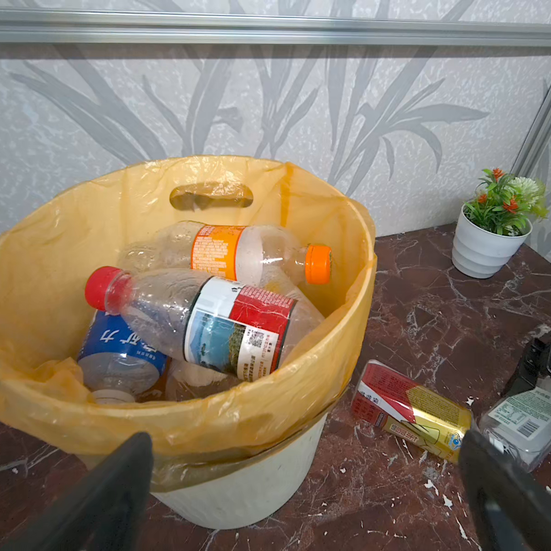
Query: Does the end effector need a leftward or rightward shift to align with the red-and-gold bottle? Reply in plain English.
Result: It's right for the red-and-gold bottle.
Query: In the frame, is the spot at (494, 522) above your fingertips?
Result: No.
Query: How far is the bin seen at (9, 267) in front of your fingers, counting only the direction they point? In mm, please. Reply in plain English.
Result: It's 131 mm.
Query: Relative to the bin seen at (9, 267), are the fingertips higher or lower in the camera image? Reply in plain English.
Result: The fingertips are lower in the camera image.
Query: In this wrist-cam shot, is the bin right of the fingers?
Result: no
